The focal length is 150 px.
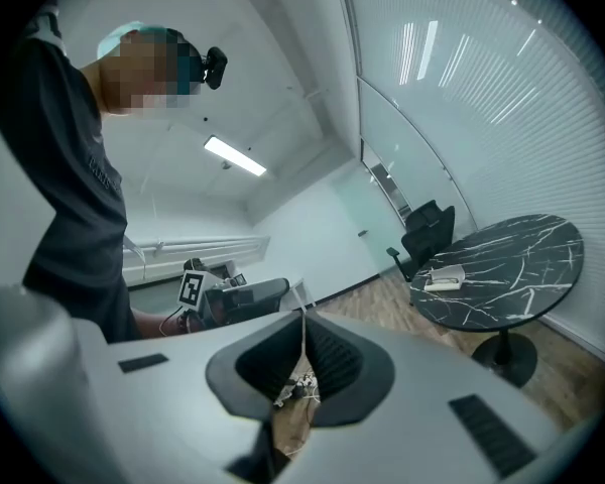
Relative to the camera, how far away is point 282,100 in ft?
6.511

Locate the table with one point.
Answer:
(524, 254)

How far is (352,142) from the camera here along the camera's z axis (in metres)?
2.652

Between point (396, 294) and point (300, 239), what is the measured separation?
225.6cm

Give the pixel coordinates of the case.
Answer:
[445,277]

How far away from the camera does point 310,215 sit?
134.75 inches

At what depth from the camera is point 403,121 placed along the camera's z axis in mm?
952

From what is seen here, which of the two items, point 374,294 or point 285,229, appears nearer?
point 374,294

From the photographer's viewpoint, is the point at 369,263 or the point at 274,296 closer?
the point at 274,296

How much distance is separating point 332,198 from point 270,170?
63.05 inches

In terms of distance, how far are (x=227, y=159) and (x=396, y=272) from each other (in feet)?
11.927

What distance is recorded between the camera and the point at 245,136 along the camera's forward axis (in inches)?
91.36

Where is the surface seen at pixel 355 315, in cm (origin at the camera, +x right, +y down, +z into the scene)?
(79.4, 110.4, 210.6)

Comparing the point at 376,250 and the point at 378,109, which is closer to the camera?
the point at 378,109

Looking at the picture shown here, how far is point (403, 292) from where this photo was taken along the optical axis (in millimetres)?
1877

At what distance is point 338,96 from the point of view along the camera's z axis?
5.568 feet

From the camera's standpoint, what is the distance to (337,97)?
5.717 ft

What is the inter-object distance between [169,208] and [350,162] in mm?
3737

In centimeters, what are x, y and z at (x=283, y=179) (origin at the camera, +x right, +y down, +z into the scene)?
(-47.4, -157.8, 366.6)
